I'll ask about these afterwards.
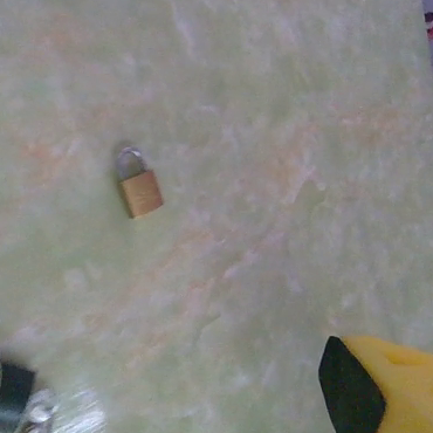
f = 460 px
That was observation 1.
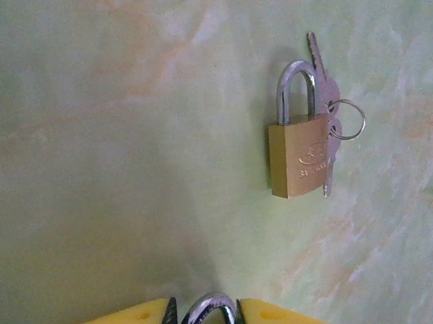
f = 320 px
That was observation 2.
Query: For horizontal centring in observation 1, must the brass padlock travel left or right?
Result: right
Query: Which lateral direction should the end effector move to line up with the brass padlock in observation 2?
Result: right
